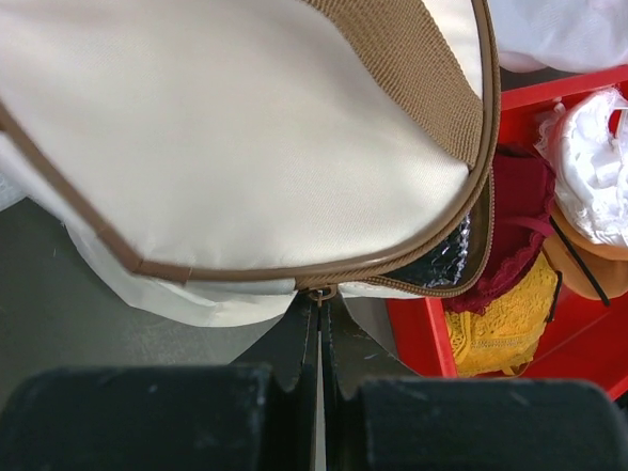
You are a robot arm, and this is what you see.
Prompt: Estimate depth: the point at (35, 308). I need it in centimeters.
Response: Around 25.0 cm.

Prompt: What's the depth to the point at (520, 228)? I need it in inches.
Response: Looks like 11.5 in.

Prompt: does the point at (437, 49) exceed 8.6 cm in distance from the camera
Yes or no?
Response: yes

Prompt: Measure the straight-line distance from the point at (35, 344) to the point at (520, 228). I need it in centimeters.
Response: Looks like 32.5 cm.

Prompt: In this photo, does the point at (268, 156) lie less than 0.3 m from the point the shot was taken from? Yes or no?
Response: yes

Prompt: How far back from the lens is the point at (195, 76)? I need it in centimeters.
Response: Depth: 11.5 cm.

